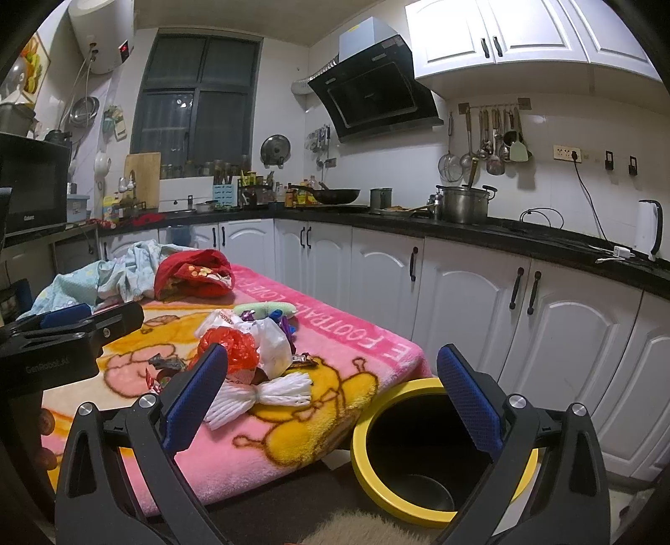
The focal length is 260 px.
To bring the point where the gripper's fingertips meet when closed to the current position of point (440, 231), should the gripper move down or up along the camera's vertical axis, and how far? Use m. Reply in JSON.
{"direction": "up", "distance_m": 0.183}

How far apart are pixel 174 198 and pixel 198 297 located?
1676 millimetres

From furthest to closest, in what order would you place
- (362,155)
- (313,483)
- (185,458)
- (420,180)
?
1. (362,155)
2. (420,180)
3. (313,483)
4. (185,458)

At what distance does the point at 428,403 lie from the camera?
384 millimetres

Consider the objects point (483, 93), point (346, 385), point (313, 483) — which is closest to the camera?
point (313, 483)

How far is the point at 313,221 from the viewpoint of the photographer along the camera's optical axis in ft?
4.677

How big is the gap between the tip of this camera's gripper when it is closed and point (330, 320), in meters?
0.394

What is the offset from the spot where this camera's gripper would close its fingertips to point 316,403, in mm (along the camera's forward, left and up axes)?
(157, 21, -119)

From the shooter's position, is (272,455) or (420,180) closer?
(272,455)

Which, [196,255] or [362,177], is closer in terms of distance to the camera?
[196,255]

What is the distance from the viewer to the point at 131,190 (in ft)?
4.485

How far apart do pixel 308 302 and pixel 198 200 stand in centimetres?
181.9

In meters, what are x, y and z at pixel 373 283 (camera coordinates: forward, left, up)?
(1.108, -0.178, -0.036)

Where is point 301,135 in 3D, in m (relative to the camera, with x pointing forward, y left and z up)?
(2.293, 0.311, 1.401)

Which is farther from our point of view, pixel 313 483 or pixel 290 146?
pixel 290 146

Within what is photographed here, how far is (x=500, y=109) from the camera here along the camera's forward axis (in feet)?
2.954

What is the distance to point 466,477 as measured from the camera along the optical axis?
0.309 metres

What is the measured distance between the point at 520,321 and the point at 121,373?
3.096 feet

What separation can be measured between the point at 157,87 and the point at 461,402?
9.100 feet

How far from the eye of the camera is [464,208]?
1004 millimetres

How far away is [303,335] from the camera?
0.454 metres

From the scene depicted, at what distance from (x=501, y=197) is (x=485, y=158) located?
22.1cm

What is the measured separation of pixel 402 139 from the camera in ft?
4.797

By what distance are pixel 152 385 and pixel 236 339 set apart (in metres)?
0.139

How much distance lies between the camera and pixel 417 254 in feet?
2.945

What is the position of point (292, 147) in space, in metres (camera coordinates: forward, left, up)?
(2.266, 0.396, 1.245)

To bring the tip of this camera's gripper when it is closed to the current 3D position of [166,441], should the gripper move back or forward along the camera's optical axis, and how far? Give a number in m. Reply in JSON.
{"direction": "back", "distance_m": 0.073}
